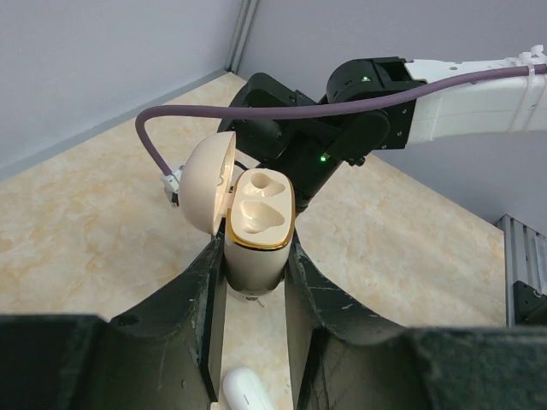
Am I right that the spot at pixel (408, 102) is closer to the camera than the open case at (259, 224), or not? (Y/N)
N

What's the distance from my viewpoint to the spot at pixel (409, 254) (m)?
0.640 m

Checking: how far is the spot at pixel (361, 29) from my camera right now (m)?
0.777 m

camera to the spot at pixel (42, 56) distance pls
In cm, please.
46.1 cm

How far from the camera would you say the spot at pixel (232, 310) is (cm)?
44.9 cm

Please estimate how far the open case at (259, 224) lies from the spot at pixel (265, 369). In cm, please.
33.8 cm

